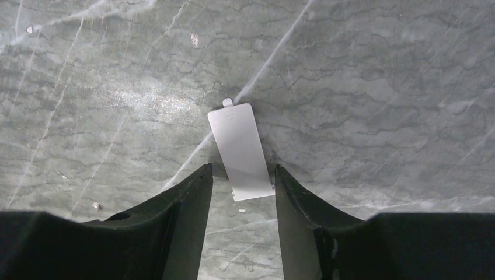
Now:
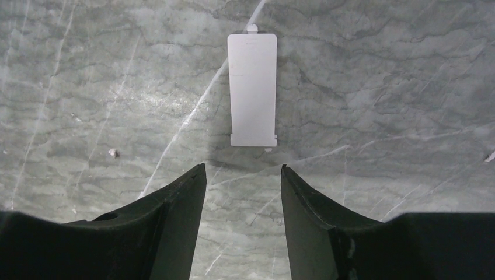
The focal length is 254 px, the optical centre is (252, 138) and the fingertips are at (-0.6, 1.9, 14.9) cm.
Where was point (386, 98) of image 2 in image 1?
[347, 175]
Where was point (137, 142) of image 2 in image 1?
[120, 198]
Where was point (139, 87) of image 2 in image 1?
[124, 154]
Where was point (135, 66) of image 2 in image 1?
[121, 137]
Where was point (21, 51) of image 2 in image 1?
[11, 118]
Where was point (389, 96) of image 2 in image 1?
[348, 174]
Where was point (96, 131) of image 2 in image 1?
[81, 187]
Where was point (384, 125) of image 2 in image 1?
[344, 196]
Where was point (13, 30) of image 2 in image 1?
[5, 100]
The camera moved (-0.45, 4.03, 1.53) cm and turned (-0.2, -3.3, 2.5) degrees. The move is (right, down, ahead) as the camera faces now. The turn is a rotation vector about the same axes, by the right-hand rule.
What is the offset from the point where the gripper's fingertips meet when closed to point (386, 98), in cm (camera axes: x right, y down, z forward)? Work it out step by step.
In image 1: (347, 175)
Lens distortion: small
Corrected for the turn = (347, 175) rotated by (0.2, 3.3, -2.5) degrees = (366, 170)
Parallax in y = 170 - 98 = 72 px
Pixels from centre = 170 - 138 = 32 px
Depth = (focal length * move down - pixels from centre * move ahead) / parallax = (254 * 4.03 - 32 * 1.53) / 72 = (1023.62 - 48.96) / 72 = 974.66 / 72 = 13.5 cm
Right of the camera = (x - centre x) * depth / focal length = (386 - 252) * 13.5 / 254 = 7.1 cm
Down from the camera = (y - centre y) * depth / focal length = (98 - 138) * 13.5 / 254 = -2.1 cm
Offset = (right, down, depth) - fingertips = (7.1, -2.1, 13.5) - (-0.6, 1.9, 14.9) = (7.7, -4.0, -1.4) cm
Would the fingertips close on that exact spot? no
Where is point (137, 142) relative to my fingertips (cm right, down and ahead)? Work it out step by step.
In image 1: (120, 198)
Lens distortion: small
Corrected for the turn = (120, 198) rotated by (0.2, 3.3, -2.5) degrees = (141, 201)
Parallax in y = 201 - 142 = 59 px
Pixels from centre = 201 - 138 = 63 px
Depth = (focal length * move down - pixels from centre * move ahead) / parallax = (254 * 4.03 - 63 * 1.53) / 59 = (1023.62 - 96.39) / 59 = 927.23 / 59 = 15.7 cm
Right of the camera = (x - centre x) * depth / focal length = (137 - 252) * 15.7 / 254 = -7.1 cm
Down from the camera = (y - centre y) * depth / focal length = (142 - 138) * 15.7 / 254 = 0.2 cm
Offset = (right, down, depth) - fingertips = (-7.1, 0.2, 15.7) - (-0.6, 1.9, 14.9) = (-6.5, -1.7, 0.8) cm
Would the fingertips close on that exact spot? no
